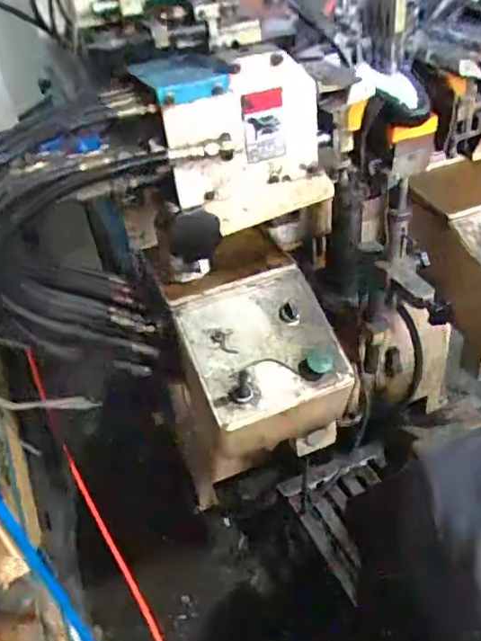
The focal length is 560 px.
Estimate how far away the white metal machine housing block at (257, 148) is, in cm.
73.3
